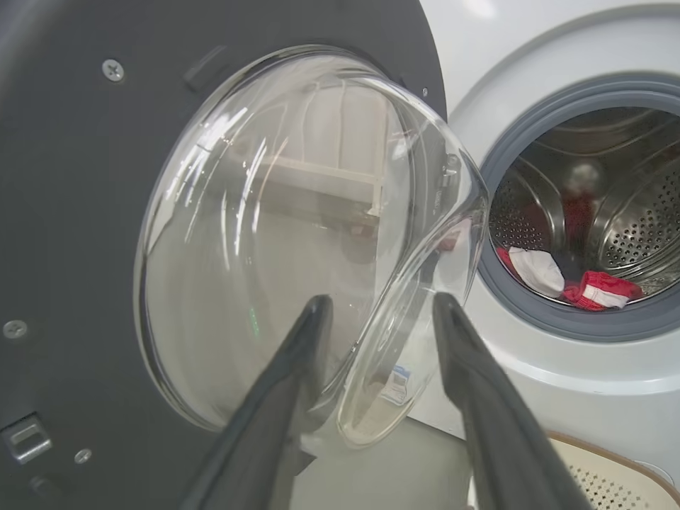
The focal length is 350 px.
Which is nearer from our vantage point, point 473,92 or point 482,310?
point 473,92

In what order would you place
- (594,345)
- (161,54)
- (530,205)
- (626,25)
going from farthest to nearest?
(530,205)
(594,345)
(626,25)
(161,54)

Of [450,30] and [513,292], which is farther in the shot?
[513,292]

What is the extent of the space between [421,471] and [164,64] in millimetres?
669

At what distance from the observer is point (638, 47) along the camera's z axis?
0.301m

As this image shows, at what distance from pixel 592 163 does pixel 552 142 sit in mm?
85

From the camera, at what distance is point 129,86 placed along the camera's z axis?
0.393 feet

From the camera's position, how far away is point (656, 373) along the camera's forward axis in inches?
15.95

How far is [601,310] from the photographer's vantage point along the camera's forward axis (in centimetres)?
45.7

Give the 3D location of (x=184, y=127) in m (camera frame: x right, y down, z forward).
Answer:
(-0.059, -0.049, 0.137)

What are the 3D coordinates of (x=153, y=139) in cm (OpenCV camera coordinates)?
(-6.7, -4.1, 13.0)

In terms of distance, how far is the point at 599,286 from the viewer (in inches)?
18.46

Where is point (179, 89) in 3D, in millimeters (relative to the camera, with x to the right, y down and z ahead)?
(-59, -61, 132)

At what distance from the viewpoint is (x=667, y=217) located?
1.806 ft

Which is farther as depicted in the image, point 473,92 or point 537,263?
point 537,263

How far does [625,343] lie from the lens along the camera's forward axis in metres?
0.418

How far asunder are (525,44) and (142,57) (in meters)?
0.383

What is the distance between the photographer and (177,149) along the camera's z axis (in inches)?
5.42

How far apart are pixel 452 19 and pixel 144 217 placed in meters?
0.393

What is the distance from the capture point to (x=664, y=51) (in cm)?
29.1

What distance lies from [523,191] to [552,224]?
93 mm

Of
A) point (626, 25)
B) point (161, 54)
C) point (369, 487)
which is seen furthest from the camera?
point (369, 487)

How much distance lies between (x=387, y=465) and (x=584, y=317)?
410 mm
